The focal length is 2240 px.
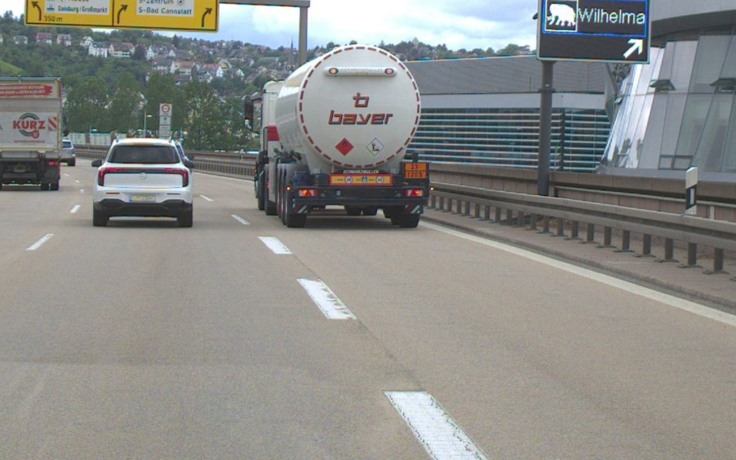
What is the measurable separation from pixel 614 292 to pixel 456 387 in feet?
31.4

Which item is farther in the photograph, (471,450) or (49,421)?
(49,421)

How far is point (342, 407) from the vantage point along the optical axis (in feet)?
43.1

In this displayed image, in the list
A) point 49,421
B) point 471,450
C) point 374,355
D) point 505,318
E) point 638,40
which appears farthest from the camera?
point 638,40

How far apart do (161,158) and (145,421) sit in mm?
28290

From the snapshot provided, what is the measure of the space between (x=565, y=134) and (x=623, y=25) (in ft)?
7.46

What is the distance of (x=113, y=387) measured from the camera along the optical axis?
46.0ft

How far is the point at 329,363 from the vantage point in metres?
15.7

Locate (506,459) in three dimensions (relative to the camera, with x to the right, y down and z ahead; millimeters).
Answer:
(679, 1121, 11081)

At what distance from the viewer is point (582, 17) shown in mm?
41868

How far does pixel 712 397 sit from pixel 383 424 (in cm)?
254

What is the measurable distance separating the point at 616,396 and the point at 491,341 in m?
3.80

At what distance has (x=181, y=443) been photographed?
37.7ft

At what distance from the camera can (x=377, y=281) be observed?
2523 centimetres

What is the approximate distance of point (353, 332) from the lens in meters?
18.3

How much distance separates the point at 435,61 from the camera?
40309 mm

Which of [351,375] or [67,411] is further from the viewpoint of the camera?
[351,375]

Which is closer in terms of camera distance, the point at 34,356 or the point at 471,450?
the point at 471,450

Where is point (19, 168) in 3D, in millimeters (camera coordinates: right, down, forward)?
(-10780, -1883, 69139)

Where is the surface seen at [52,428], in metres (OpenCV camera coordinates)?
(-1.69, 1.06, 12.01)

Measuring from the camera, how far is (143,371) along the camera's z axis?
15.0 m

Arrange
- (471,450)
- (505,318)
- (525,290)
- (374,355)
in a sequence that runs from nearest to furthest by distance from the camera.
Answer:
(471,450)
(374,355)
(505,318)
(525,290)

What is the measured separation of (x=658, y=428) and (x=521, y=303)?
31.3ft
